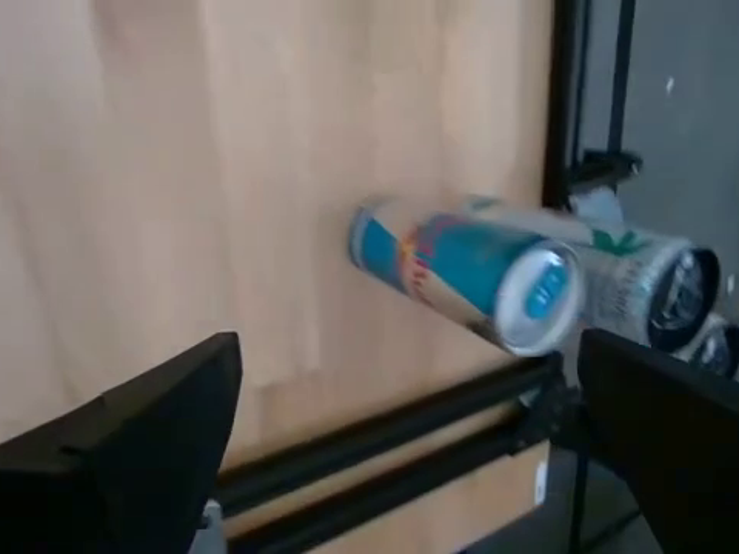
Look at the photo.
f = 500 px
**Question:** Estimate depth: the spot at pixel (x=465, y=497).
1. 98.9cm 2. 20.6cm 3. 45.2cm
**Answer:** 3

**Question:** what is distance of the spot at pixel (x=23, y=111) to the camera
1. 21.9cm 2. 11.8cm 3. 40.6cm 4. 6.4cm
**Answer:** 1

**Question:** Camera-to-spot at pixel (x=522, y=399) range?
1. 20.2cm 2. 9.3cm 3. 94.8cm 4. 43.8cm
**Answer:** 4

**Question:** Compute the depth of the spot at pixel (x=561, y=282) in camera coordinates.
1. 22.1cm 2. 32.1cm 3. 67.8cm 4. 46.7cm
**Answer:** 1

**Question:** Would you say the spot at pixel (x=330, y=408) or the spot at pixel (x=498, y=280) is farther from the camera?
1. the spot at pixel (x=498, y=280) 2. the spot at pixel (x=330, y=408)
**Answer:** 2

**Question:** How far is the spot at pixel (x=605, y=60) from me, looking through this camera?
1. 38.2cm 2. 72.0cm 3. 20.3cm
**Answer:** 1

